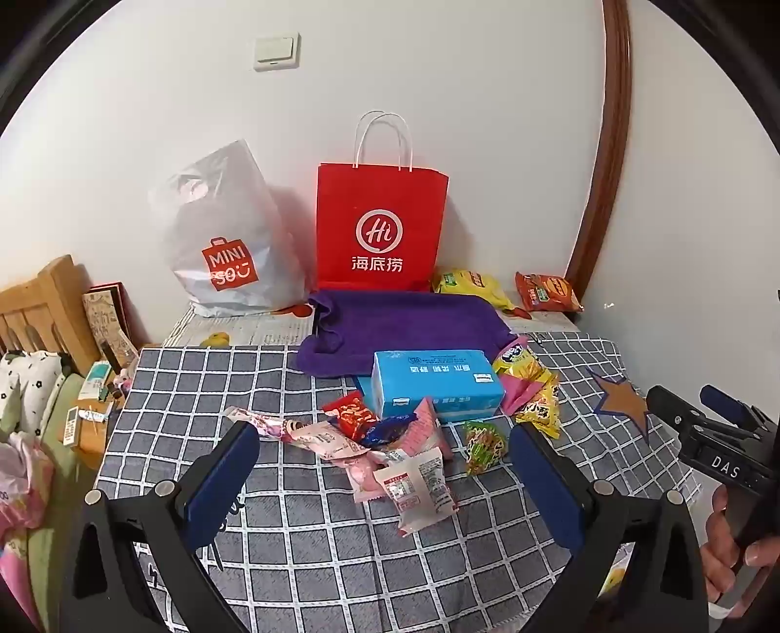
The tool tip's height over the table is 7.4 inches.
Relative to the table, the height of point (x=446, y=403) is 1.6 inches.
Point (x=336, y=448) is 1.2 inches above the table.
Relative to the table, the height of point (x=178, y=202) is 9.1 inches.
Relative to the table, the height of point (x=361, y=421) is 0.9 inches.
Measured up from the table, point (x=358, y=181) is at 9.4 inches.
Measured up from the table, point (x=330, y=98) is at 15.9 inches.
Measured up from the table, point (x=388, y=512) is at 0.0 inches.
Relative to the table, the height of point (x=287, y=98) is 16.0 inches.
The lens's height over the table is 11.5 inches.
